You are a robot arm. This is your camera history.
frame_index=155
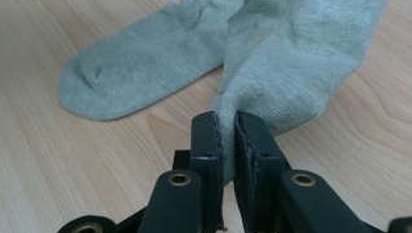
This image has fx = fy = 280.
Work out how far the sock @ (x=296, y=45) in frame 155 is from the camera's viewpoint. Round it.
14 centimeters
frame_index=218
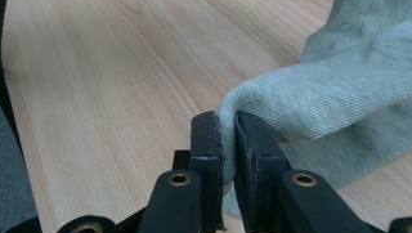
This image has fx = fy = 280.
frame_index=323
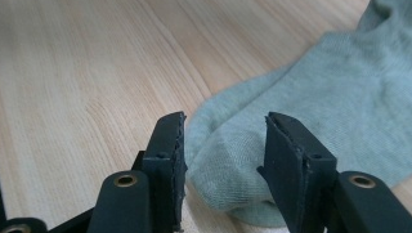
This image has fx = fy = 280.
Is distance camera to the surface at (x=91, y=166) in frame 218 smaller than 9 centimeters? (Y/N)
N
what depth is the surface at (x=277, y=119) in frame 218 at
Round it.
10 centimeters
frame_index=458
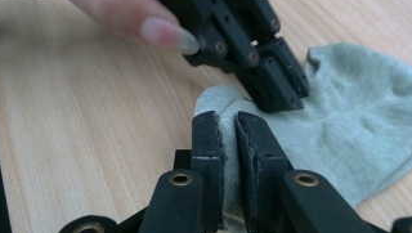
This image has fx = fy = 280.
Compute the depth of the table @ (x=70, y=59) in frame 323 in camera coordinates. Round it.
17 centimeters
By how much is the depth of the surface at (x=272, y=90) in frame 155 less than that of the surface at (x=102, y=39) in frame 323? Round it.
7 centimeters
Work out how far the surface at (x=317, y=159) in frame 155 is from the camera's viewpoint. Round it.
17 centimeters
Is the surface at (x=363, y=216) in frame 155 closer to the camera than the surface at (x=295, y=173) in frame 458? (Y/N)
N
